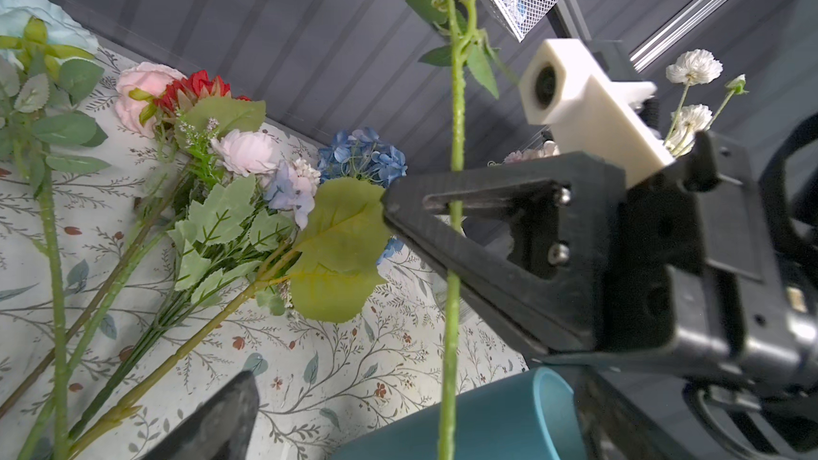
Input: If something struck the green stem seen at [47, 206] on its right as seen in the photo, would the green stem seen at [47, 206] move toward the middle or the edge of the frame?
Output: the edge
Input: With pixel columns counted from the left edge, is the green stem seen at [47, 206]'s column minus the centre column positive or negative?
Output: negative
